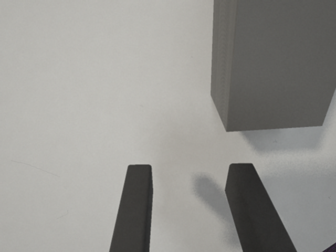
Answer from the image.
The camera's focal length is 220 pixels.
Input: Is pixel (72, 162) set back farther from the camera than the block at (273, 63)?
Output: Yep.
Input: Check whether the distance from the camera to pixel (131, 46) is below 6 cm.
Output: Nope.
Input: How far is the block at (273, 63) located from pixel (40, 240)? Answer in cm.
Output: 23.7
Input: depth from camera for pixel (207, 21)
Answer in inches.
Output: 4.1
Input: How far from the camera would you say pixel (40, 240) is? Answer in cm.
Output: 20.0
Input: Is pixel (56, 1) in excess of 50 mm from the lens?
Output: Yep.
